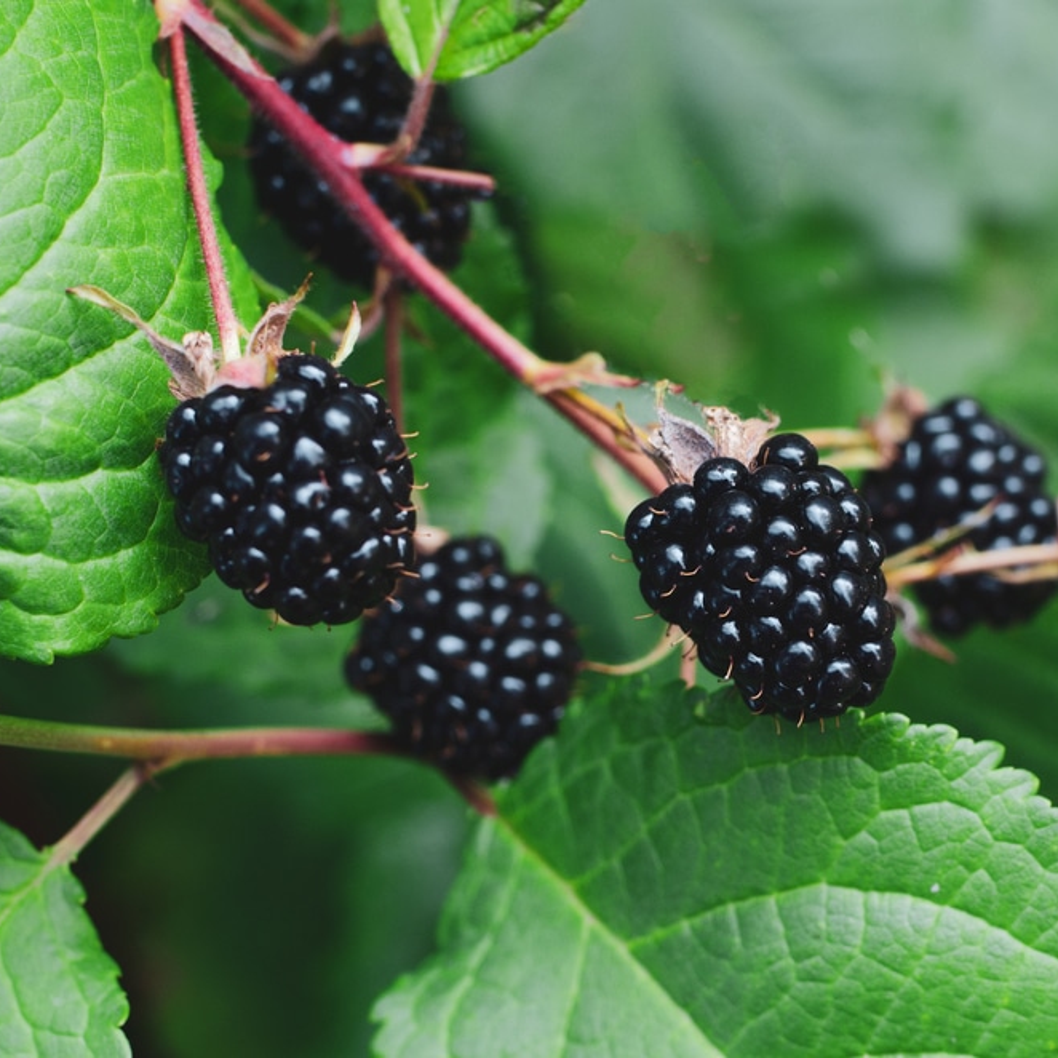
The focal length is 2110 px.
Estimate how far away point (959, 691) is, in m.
0.228
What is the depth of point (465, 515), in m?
0.213
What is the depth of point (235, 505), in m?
0.149
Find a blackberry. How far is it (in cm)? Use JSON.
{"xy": [772, 577], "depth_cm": 15.3}
